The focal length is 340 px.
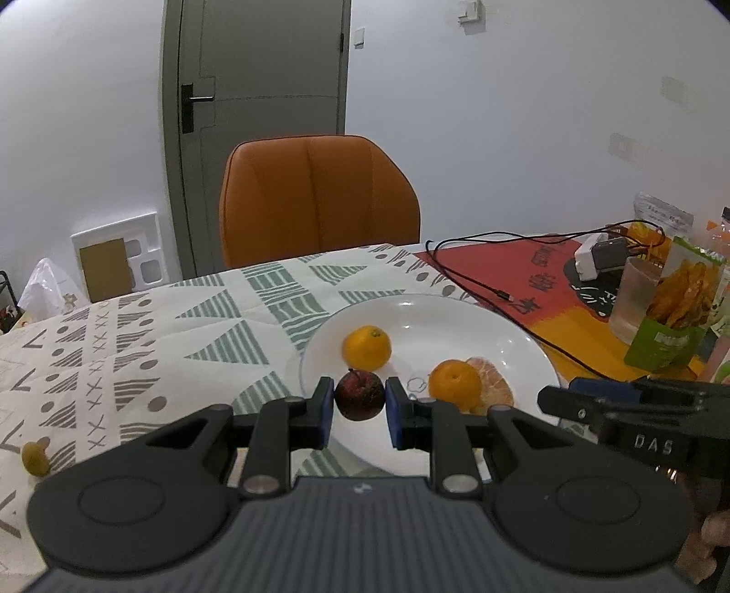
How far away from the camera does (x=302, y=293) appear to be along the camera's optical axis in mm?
391

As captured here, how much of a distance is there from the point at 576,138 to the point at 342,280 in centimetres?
68.0

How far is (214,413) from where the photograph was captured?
87 mm

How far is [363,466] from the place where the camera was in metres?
0.210

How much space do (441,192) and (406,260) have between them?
2.492ft

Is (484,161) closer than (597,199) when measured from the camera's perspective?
No

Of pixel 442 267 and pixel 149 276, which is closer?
pixel 442 267

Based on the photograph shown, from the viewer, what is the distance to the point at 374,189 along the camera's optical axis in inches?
30.32

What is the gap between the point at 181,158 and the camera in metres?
1.260

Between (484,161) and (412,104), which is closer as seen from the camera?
(484,161)

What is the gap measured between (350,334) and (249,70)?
1.494 meters

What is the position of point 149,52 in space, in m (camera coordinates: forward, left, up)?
(0.927, 0.904, 1.080)

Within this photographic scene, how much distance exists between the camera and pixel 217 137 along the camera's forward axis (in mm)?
1299

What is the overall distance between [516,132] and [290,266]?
2.422 feet

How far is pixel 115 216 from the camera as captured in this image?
1.214m

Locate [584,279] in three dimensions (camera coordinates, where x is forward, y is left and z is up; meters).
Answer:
(0.488, -0.379, 0.043)

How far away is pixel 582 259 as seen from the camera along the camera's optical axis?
0.480m
